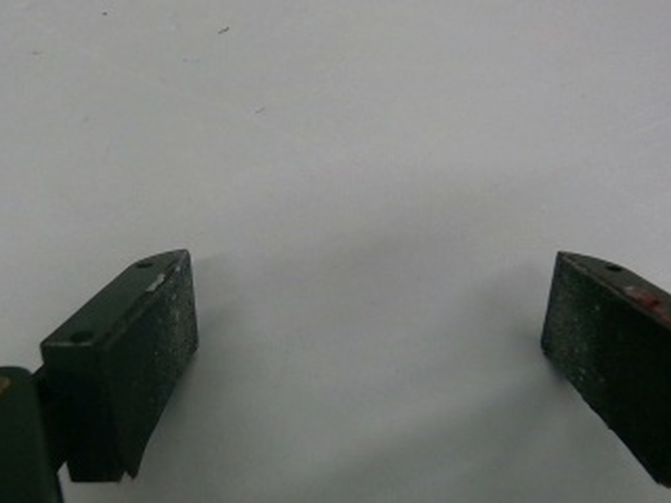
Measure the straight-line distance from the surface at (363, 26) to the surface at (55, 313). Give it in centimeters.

Close to 13.4 cm.

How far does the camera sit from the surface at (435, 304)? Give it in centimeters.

The depth is 11.3 cm.

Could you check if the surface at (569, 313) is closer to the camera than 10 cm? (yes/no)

yes

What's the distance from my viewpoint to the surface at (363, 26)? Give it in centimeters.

16.2 cm from the camera.

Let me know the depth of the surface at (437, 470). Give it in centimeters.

The camera is 9.6 cm from the surface at (437, 470).

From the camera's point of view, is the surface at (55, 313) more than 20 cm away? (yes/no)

no

